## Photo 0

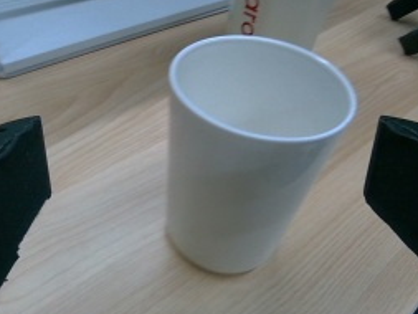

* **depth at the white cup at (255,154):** 12.6 cm.
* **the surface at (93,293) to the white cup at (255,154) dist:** 11.5 cm.
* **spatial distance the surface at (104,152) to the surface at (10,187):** 17.3 cm.
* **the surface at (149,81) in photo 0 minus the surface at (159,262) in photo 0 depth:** 11.4 cm.
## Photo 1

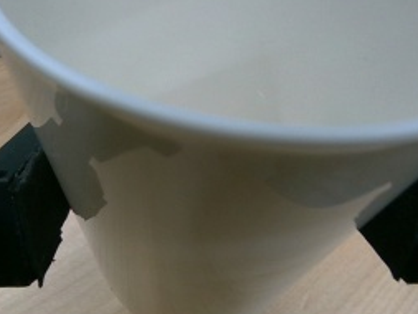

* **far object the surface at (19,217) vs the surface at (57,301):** The surface at (57,301).
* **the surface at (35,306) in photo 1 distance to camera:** 15.0 cm.
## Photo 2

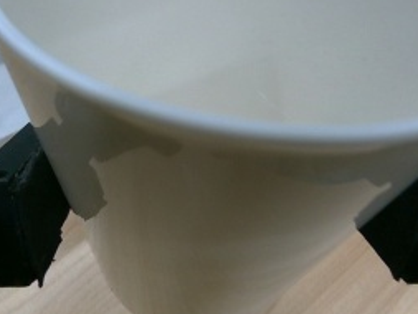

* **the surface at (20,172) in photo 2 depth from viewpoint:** 7.2 cm.
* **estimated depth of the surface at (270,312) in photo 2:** 19.9 cm.
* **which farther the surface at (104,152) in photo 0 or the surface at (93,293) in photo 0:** The surface at (104,152) in photo 0.
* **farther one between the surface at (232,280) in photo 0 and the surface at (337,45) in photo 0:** The surface at (337,45) in photo 0.
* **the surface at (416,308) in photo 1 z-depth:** 16.9 cm.
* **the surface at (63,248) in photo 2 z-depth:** 20.5 cm.
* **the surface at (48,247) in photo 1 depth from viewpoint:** 8.2 cm.
